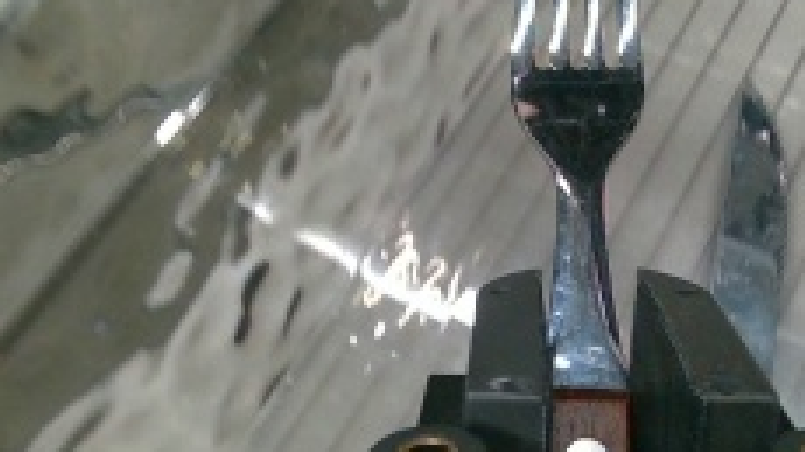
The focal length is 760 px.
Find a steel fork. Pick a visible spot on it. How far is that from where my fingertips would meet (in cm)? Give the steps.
Where the fingertips would meet: at (569, 335), depth ≈ 11.2 cm
Steel fork: at (575, 92), depth ≈ 11.7 cm
Ahead = object depth - fingertip depth = 11.7 - 11.2 = 0.5 cm
Right of the fingertips ≈ 0.1 cm
Down from the fingertips ≈ -3.7 cm
Straight-line distance = √(ahead² + right² + down²) = √(0.5² + 0.1² + (-3.7)²) = 3.7 cm
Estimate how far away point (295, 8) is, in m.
0.12
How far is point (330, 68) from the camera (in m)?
0.14
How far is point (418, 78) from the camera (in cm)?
16.7
